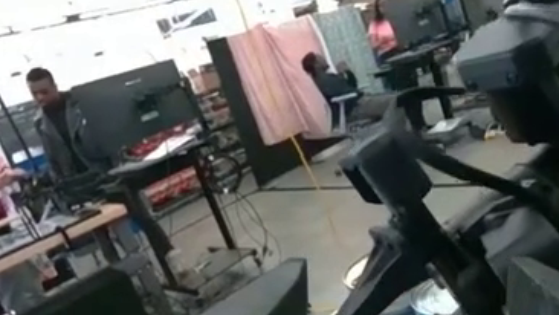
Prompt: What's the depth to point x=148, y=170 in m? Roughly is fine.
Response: 3.2 meters

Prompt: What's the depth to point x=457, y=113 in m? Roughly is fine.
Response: 4.9 meters

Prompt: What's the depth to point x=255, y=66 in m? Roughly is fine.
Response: 5.2 meters

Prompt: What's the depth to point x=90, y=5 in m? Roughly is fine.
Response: 5.1 meters

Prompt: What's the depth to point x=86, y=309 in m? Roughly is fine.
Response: 2.5 meters

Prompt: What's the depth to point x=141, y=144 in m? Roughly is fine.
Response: 3.2 meters

